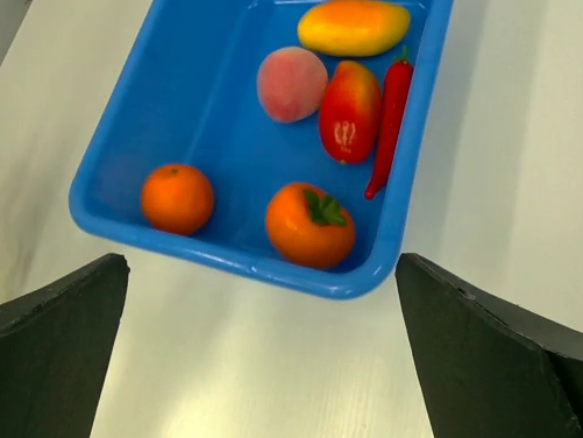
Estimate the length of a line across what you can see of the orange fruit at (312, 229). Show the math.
Real size ≈ 8.4 cm
Opposite edges: (270, 202), (347, 253)
Apparent size = √((347 - 270)² + (253 - 202)²) = 92 px
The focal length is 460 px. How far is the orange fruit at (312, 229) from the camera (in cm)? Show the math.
Depth = focal length · real size / apparent size = 460 · 8.4 / 92 = 42.0 cm
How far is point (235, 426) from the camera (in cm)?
42.9
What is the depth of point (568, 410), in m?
0.066
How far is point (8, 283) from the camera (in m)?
0.581
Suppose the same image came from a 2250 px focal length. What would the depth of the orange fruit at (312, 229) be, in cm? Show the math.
Depth = focal length · real size / apparent size = 2250 · 8.4 / 92 = 205.4 cm
